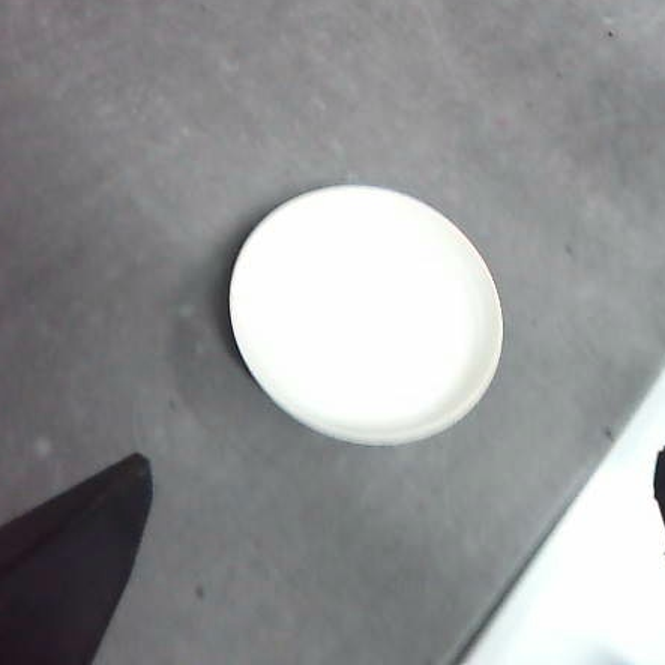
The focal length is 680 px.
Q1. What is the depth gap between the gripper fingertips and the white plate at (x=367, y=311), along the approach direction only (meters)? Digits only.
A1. 0.379

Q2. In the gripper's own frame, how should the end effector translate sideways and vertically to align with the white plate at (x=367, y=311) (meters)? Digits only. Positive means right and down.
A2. [-0.031, 0.115]

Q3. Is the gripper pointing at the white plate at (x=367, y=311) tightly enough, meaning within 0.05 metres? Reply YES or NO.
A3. NO

